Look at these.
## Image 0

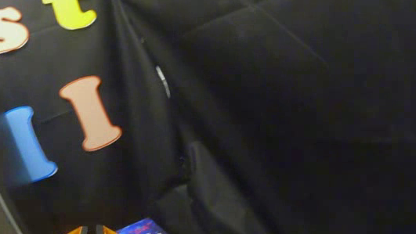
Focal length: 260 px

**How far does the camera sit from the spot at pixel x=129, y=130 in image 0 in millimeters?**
Roughly 956 mm.

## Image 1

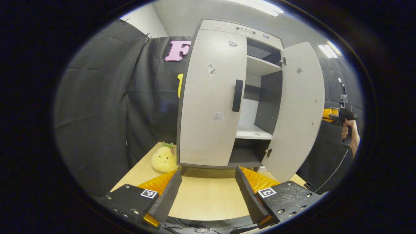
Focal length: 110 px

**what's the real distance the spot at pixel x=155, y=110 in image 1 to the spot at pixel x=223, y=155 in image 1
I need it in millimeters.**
Looks like 792 mm.

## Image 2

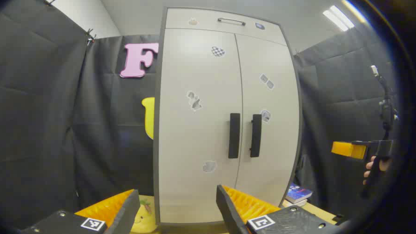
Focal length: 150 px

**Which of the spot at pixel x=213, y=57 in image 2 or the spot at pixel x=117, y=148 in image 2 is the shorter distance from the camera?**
Looks like the spot at pixel x=213, y=57 in image 2.

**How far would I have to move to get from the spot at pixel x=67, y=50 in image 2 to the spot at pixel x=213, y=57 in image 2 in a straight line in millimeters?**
~1043 mm

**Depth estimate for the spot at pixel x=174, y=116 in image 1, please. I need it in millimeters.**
Depth: 967 mm.

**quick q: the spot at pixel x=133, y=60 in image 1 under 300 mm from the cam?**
No

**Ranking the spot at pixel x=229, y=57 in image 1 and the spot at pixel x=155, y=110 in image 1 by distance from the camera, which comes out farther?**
The spot at pixel x=155, y=110 in image 1 is further away.

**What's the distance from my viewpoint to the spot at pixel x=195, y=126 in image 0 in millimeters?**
919 mm from the camera.

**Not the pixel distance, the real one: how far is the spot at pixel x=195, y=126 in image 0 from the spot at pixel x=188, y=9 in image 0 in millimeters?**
That's roughly 454 mm.

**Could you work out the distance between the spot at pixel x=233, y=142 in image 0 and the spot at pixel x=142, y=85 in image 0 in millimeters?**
Close to 438 mm.

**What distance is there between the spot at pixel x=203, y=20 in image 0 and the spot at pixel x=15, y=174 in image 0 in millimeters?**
Somewhere around 656 mm.

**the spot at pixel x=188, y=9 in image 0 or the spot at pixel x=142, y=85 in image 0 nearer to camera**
The spot at pixel x=188, y=9 in image 0 is nearer the lens.

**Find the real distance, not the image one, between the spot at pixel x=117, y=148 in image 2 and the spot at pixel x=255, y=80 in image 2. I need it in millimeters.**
Roughly 921 mm in a straight line.

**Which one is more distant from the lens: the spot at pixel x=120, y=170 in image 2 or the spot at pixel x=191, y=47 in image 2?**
That would be the spot at pixel x=120, y=170 in image 2.

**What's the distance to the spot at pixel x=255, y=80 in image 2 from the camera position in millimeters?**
It's about 514 mm away.

